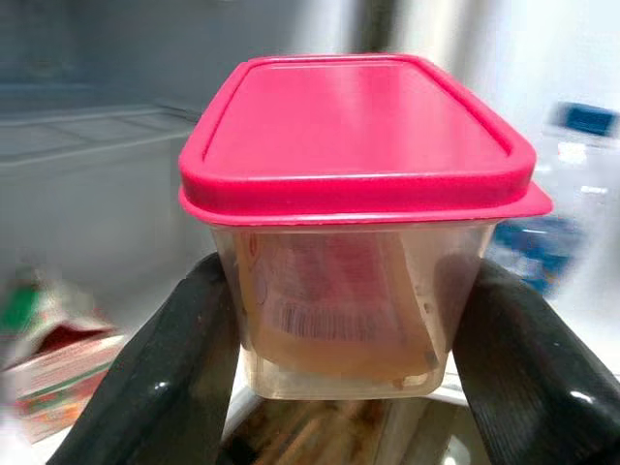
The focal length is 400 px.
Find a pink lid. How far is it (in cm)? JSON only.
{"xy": [343, 139], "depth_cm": 7.4}
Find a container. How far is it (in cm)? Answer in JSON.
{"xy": [352, 181], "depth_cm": 6.0}
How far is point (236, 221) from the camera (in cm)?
6.3
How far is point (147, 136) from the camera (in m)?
0.345
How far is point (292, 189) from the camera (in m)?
0.061
